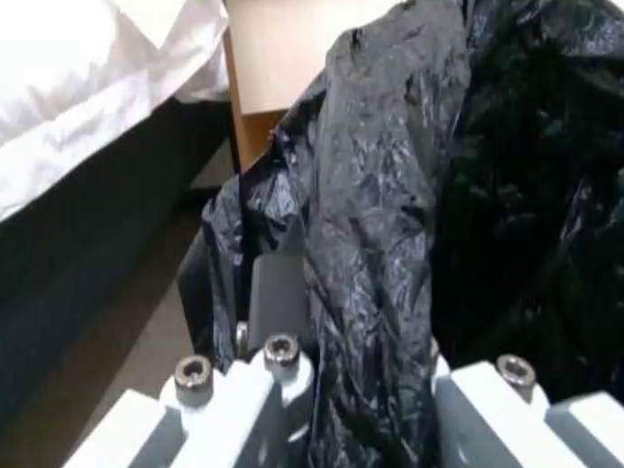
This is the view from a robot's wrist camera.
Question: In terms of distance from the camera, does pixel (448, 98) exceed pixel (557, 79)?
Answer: nope

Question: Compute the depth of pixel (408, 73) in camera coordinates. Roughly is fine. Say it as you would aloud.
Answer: one hundred ten millimetres

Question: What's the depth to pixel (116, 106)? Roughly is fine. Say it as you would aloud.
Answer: four hundred fifty-three millimetres

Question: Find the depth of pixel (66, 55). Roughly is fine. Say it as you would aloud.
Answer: three hundred seventy-nine millimetres

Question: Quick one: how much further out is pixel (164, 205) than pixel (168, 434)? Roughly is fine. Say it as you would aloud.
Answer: five hundred ninety-two millimetres

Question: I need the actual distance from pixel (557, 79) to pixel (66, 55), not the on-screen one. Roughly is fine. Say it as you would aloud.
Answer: three hundred eighty-six millimetres

